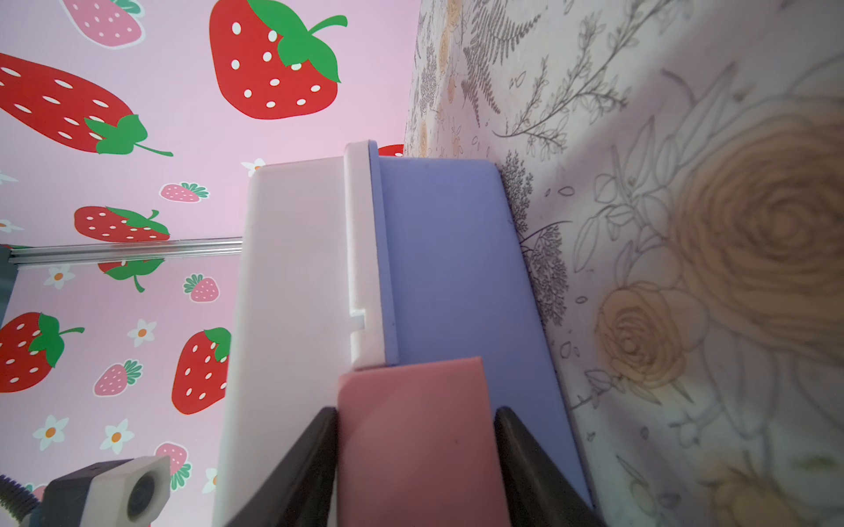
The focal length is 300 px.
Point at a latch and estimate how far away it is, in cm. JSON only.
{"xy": [368, 264], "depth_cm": 11.7}
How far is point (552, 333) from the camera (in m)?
0.124
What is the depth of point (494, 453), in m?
0.085
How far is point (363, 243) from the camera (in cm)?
12.0
